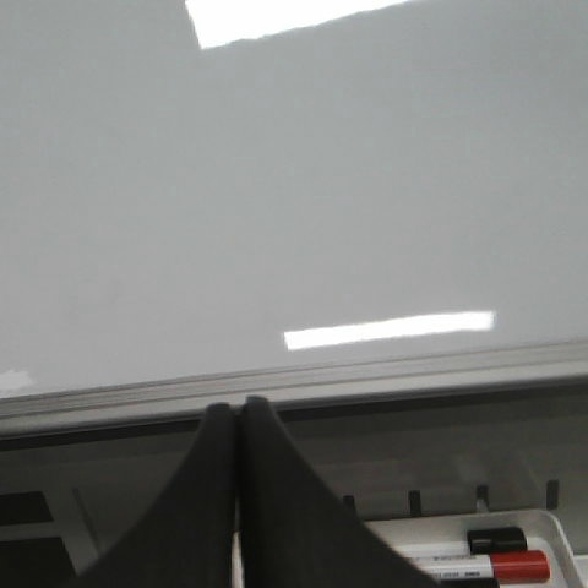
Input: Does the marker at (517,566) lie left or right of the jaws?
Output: right
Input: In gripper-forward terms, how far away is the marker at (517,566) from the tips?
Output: 16.3 cm
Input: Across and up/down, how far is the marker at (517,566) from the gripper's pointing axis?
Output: 15.9 cm to the right and 20.0 cm down
